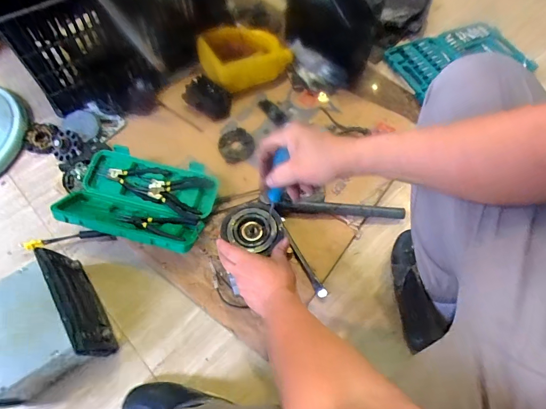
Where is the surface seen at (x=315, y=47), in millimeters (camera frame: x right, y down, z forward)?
(127, -467, 1030)

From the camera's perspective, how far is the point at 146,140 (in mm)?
915

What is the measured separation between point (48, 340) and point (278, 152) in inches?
18.96

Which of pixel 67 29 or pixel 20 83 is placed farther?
pixel 20 83

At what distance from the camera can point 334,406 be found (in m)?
0.24

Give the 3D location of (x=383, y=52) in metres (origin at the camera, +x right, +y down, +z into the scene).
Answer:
(0.359, -0.496, 1.133)

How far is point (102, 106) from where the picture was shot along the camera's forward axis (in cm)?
91.9

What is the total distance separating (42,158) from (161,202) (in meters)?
0.36

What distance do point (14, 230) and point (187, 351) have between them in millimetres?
468

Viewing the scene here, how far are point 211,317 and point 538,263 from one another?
0.54 m

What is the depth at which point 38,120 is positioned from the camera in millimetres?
930

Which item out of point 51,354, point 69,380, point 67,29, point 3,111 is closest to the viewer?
point 51,354

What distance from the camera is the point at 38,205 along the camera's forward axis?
800mm

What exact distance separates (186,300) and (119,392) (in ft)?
0.64

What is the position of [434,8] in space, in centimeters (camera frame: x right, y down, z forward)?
(61.1, -74.5, 131.8)

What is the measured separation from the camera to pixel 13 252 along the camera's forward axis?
734 millimetres

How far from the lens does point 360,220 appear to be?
79.4cm

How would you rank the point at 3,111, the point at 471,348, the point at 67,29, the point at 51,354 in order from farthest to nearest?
1. the point at 3,111
2. the point at 67,29
3. the point at 51,354
4. the point at 471,348

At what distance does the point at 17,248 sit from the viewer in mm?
738

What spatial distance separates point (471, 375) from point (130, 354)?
1.906 ft

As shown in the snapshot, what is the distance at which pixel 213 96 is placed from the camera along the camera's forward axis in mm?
898

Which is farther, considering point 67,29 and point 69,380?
point 67,29

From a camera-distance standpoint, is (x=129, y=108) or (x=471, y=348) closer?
(x=471, y=348)
